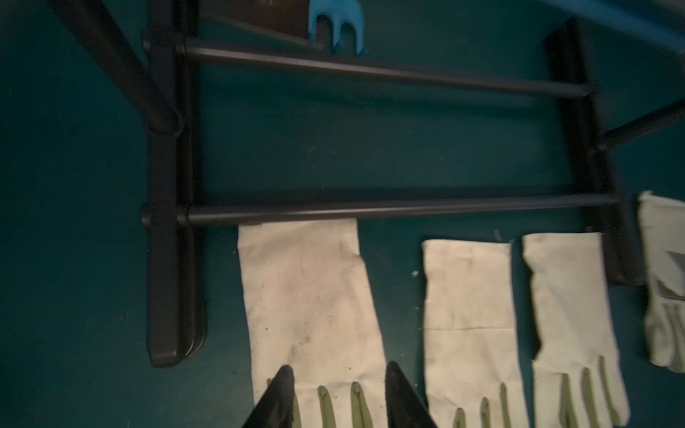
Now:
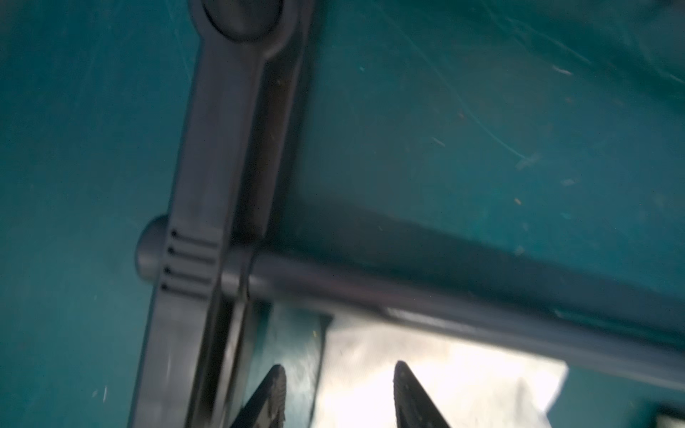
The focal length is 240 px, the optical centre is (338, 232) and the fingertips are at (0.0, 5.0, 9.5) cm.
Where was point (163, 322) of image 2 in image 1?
[155, 236]
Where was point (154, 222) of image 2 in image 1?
[142, 206]
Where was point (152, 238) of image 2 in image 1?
[144, 210]
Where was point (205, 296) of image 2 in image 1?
[172, 222]
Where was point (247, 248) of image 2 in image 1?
[184, 205]
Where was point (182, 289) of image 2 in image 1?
[161, 221]
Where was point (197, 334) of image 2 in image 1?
[172, 238]
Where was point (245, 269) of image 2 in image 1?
[186, 213]
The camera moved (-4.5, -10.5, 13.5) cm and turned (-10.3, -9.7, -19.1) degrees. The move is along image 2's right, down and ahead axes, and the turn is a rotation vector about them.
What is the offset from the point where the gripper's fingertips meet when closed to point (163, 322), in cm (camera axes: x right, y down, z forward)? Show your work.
Same point in image 1: (155, 236)
Lens distortion: small
Without the rotation = (155, 236) rotated by (10.3, 9.7, 19.1) degrees = (222, 145)
Parallax in y = 145 - 322 = -177 px
Pixels from centre = 145 - 232 = -87 px
Depth = (focal length × move down - pixels from centre × move ahead) / parallax = (240 × (-10.5) - (-87) × 13.5) / (-177) = (-2520 - (-1174.5)) / (-177) = -1345.5 / (-177) = 7.6 cm
Right of the camera ≈ -5.6 cm
Down from the camera ≈ 2.7 cm
From the fingertips = (right, down, depth) - fingertips = (-5.6, 2.7, 7.6) - (0.0, 5.0, 9.5) = (-5.6, -2.3, -1.9) cm
Between the fingers? no
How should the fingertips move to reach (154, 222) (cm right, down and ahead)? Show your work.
Same point in image 1: (142, 206)
Lens distortion: small
Without the rotation = (142, 206) rotated by (10.3, 9.7, 19.1) degrees = (217, 113)
Parallax in y = 113 - 222 = -109 px
Pixels from centre = 113 - 232 = -119 px
Depth = (focal length × move down - pixels from centre × move ahead) / parallax = (240 × (-10.5) - (-119) × 13.5) / (-109) = (-2520 - (-1606.5)) / (-109) = -913.5 / (-109) = 8.4 cm
Right of the camera = (x - centre x) × depth / focal length = (154 - 338) × 8.4 / 240 = -6.4 cm
Down from the camera = (y - centre y) × depth / focal length = (222 - 232) × 8.4 / 240 = -0.3 cm
From the fingertips = (right, down, depth) - fingertips = (-6.4, -0.3, 8.4) - (0.0, 5.0, 9.5) = (-6.4, -5.3, -1.1) cm
Between the fingers? no
